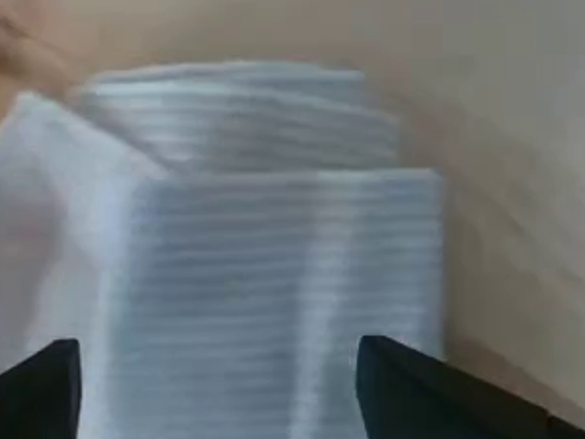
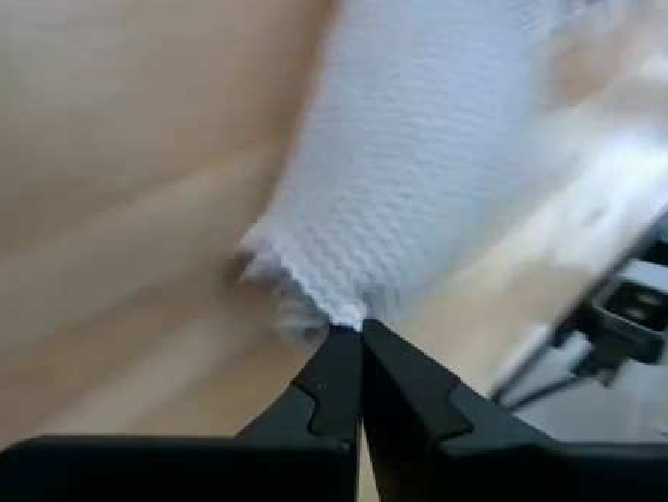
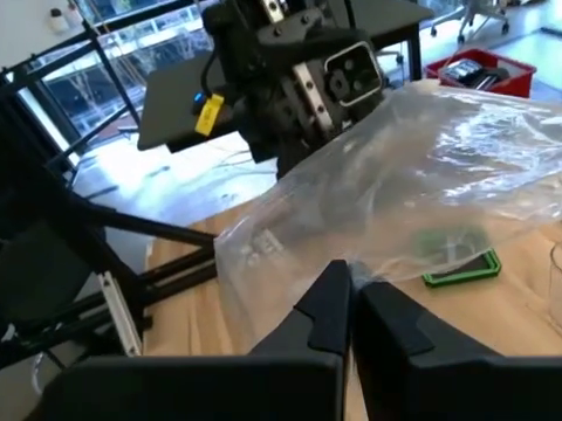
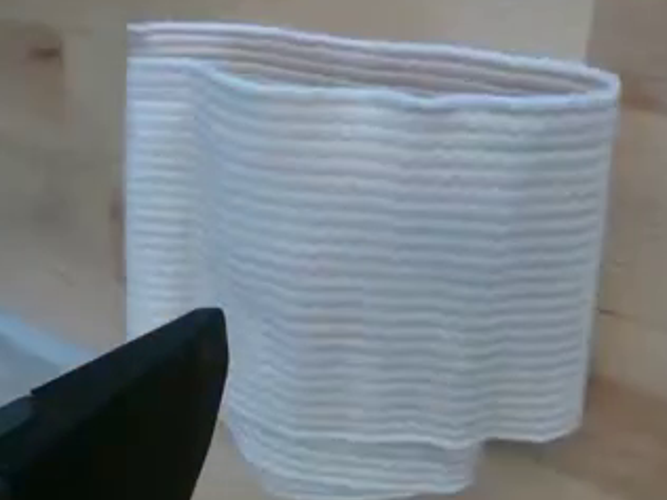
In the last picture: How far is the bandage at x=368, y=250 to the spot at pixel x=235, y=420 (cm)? 5.6 centimetres
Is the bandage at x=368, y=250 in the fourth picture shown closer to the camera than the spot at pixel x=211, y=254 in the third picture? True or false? true
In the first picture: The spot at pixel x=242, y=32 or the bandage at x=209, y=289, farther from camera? the spot at pixel x=242, y=32
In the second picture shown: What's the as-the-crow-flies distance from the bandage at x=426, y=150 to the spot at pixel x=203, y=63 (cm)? 7.6 centimetres
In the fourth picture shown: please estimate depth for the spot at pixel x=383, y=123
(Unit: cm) 12.1 centimetres
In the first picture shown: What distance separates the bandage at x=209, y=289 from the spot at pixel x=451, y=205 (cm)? 6.8 centimetres
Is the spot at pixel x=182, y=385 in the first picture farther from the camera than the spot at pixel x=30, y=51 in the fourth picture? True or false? false
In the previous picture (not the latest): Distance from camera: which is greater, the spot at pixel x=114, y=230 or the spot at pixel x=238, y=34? the spot at pixel x=114, y=230
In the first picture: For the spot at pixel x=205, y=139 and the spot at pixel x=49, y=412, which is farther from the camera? the spot at pixel x=205, y=139
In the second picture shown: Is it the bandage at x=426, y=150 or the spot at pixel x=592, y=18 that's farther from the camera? the spot at pixel x=592, y=18
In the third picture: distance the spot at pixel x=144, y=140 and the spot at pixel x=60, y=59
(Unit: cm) 217.3 centimetres
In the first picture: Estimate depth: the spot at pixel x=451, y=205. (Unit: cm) 15.7 centimetres
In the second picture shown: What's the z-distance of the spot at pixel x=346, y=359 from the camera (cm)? 8.2 centimetres
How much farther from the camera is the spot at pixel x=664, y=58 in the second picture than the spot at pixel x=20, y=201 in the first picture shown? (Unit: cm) 18.2 centimetres
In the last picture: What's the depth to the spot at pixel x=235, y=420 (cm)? 15.9 centimetres
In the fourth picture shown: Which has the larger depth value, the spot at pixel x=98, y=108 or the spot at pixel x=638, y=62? the spot at pixel x=98, y=108
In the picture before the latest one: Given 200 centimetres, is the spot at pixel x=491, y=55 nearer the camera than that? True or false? false
